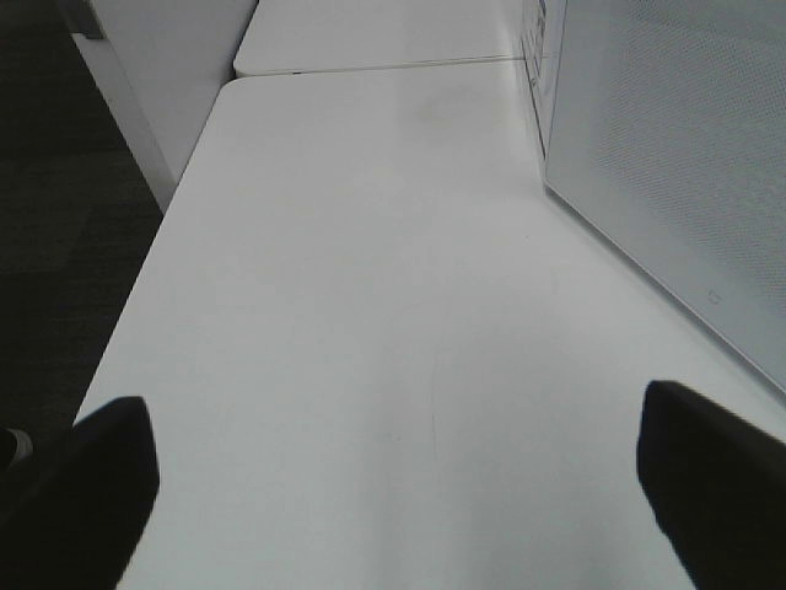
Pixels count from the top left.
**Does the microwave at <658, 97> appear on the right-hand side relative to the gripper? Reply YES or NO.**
YES

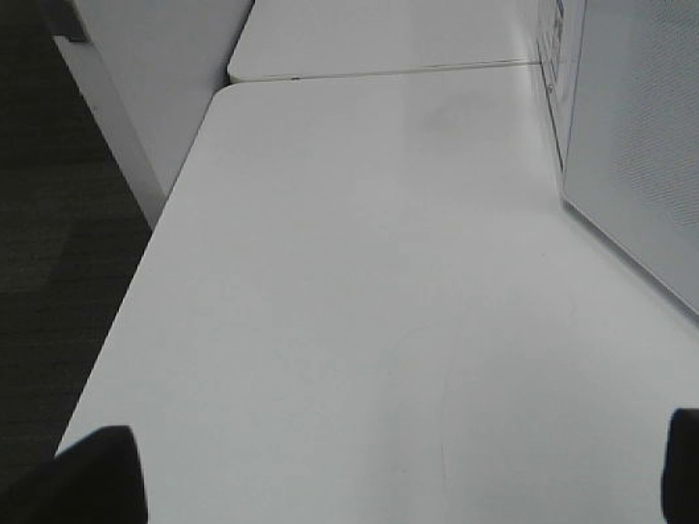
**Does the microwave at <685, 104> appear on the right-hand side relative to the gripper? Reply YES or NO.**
YES

